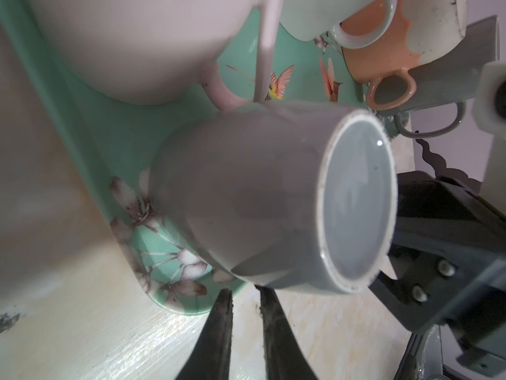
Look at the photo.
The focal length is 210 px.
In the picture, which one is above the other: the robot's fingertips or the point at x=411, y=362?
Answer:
the robot's fingertips
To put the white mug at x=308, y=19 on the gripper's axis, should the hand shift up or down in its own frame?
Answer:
up
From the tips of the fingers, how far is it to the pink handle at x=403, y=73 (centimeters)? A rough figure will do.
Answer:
about 28cm
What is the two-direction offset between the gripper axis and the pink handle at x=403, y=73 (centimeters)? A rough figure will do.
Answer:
right: 18cm, up: 8cm
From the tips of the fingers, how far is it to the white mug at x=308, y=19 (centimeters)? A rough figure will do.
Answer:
about 20cm
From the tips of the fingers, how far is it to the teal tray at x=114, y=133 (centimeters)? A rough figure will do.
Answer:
about 10cm
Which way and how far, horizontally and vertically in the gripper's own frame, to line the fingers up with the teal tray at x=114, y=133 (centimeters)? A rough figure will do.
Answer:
left: 7cm, up: 6cm
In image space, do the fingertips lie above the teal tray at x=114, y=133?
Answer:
no
